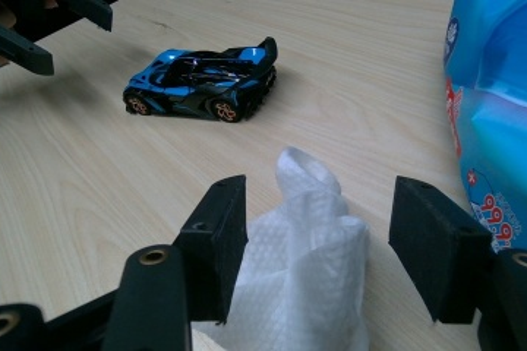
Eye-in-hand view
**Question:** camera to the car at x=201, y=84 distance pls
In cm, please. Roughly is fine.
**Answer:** 24 cm

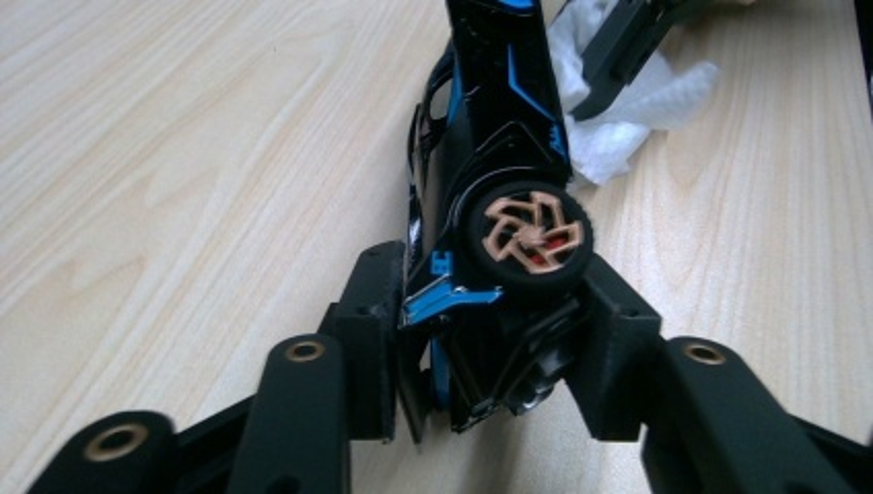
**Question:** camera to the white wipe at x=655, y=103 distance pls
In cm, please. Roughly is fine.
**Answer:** 15 cm

